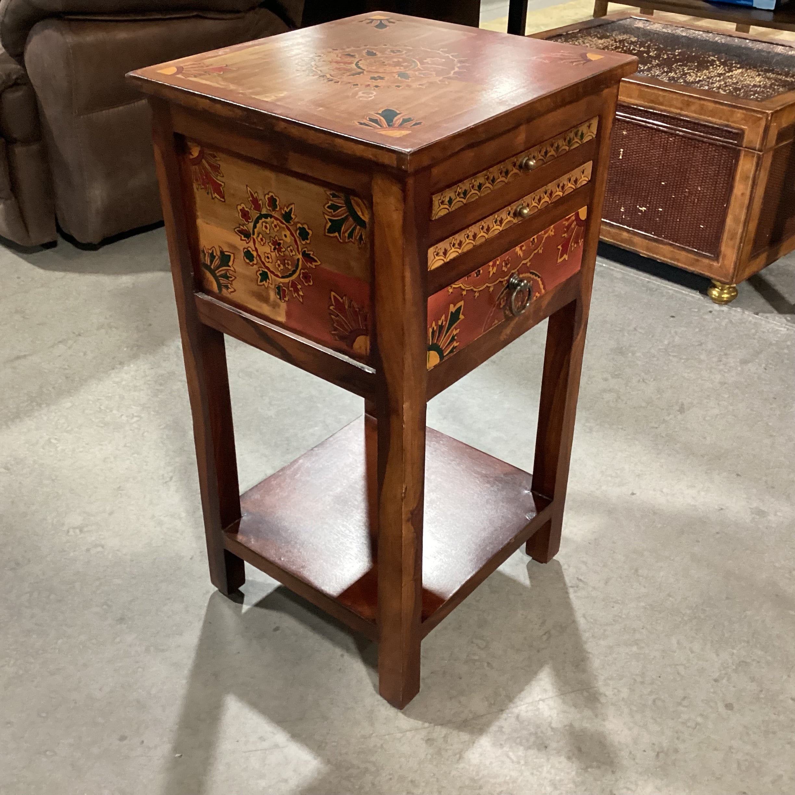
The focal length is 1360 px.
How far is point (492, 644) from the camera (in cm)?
192.2
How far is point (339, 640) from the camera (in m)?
1.929
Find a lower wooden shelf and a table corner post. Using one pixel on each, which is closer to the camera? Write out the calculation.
Lower wooden shelf: at (341, 513), depth ≈ 197.5 cm
Table corner post: at (401, 422), depth ≈ 155.3 cm
Compare the depths: 155.3 < 197.5
Closer to the camera: table corner post
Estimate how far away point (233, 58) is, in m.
1.633
